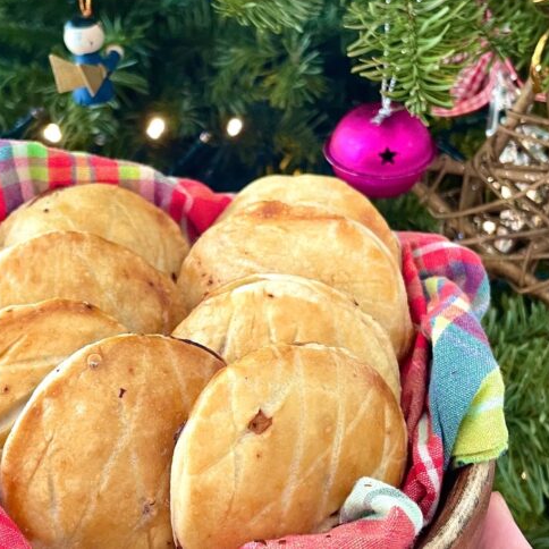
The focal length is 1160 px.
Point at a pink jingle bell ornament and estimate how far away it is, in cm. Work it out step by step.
Pixel: (380, 150)
Edge pixels: (324, 148), (435, 154)
Span in the image = sqrt((435 - 324)^2 + (154 - 148)^2) = 111 px
Physical span: about 5.0 cm
Distance from the camera = focal length * physical span / span in the image = 1160 * 5.0 / 111 = 52.3 cm
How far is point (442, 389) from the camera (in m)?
0.44
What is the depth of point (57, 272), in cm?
45.9
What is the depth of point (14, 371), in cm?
42.0
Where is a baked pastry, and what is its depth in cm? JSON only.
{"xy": [73, 281], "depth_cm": 46.0}
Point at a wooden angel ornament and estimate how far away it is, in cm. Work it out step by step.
Pixel: (86, 62)
Edge pixels: (84, 17), (89, 104)
Span in the image = sqrt((89 - 84)^2 + (104 - 17)^2) = 87 px
Physical span: about 4.0 cm
Distance from the camera = focal length * physical span / span in the image = 1160 * 4.0 / 87 = 53.3 cm
